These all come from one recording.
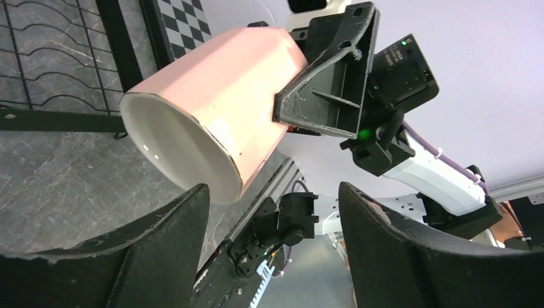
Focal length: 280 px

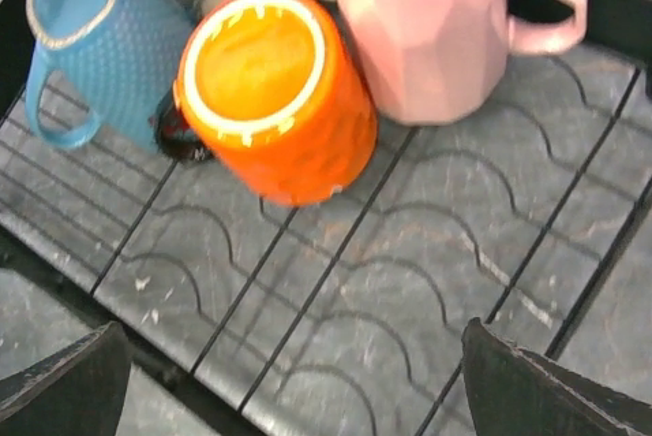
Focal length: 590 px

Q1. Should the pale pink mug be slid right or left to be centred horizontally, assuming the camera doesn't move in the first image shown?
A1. Right

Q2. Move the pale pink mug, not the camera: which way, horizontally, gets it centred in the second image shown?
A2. Left

